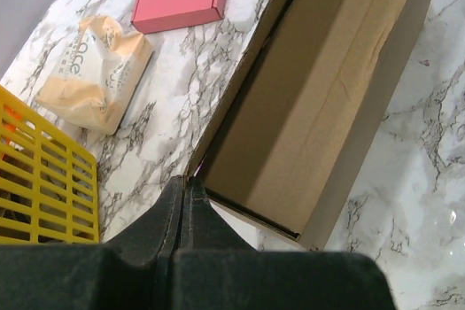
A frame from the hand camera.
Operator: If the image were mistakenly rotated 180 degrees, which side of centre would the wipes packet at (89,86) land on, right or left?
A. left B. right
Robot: B.
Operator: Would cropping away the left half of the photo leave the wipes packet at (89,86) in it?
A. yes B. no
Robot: B.
